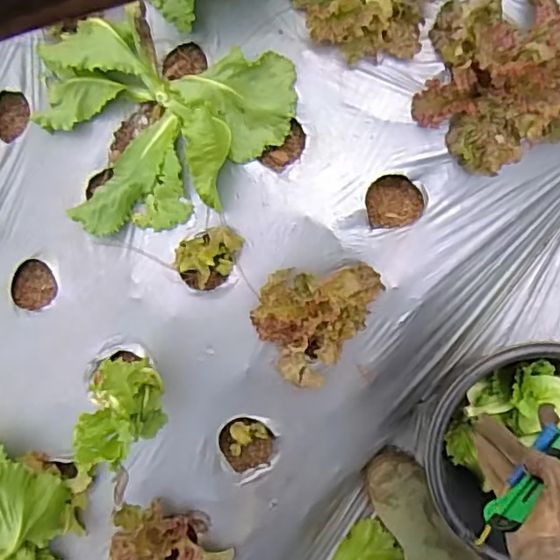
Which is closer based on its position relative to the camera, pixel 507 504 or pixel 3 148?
pixel 507 504

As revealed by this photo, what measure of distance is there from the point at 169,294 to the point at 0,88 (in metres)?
0.43

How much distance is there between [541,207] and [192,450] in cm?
60.9

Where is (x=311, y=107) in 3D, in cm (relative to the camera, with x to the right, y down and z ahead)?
(4.1, -22.9, 75.5)

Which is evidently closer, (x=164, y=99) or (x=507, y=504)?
(x=507, y=504)

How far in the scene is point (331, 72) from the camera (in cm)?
74.4

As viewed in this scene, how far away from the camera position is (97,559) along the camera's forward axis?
31.87 inches

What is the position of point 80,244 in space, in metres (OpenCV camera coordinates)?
(-0.286, -0.051, 0.816)

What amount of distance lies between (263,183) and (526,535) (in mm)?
500

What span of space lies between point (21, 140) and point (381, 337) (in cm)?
61.2

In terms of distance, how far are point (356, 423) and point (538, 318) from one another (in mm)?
331

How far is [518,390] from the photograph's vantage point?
738mm

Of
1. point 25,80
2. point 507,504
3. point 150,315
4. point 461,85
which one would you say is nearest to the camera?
point 507,504

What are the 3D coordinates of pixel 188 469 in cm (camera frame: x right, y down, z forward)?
(-13.0, 26.8, 80.7)

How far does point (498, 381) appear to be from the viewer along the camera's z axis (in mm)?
760

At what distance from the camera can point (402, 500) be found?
85.9cm

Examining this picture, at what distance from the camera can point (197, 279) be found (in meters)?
0.78

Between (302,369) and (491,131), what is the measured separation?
0.40 metres

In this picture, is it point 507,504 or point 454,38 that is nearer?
point 507,504

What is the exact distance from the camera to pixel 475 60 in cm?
68.6

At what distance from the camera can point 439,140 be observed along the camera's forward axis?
75.4cm

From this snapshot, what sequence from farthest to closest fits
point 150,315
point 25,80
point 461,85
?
point 25,80, point 150,315, point 461,85

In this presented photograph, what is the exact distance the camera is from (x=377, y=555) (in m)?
0.90
